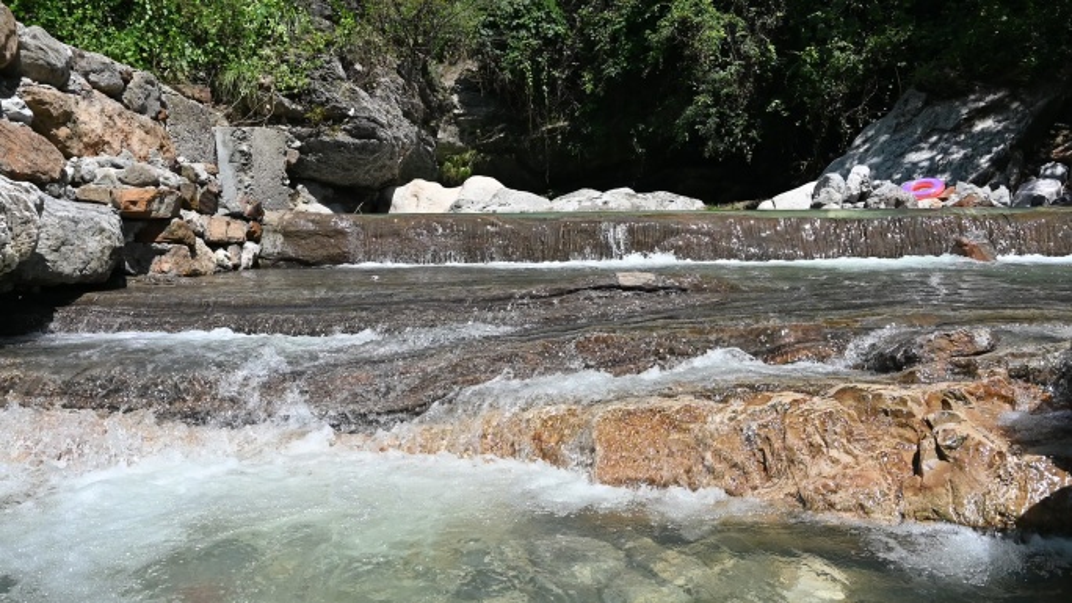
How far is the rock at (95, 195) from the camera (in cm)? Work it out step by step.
Edges: (74, 191), (111, 195)
Physical span ≈ 28.1 cm
Span in the image = √((111 − 74)² + (195 − 191)²) = 37 px
Focal length ≈ 860 px
Depth = focal length × physical span ÷ span in the image = 860 × 28.1 ÷ 37 = 653.1 cm
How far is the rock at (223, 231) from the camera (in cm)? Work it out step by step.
Edges: (204, 227), (247, 230)
Physical span ≈ 39.5 cm
Span in the image = √((247 − 204)² + (230 − 227)²) = 43 px
Depth = focal length × physical span ÷ span in the image = 860 × 39.5 ÷ 43 = 790.0 cm
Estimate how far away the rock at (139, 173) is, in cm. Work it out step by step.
Edges: (118, 175), (160, 177)
Physical span ≈ 33.2 cm
Span in the image = √((160 − 118)² + (177 − 175)²) = 42 px
Depth = focal length × physical span ÷ span in the image = 860 × 33.2 ÷ 42 = 679.8 cm
